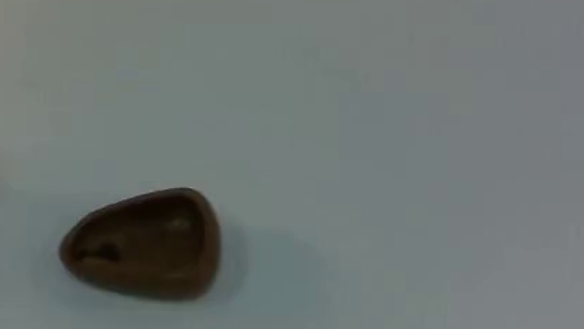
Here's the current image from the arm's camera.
<question>What size is the cup along its longest edge? Use centimetres. Leave out the unit.</question>
<answer>9.5</answer>
<question>Depth to the cup, please. Use centimetres. Leave out the unit.</question>
<answer>51.2</answer>
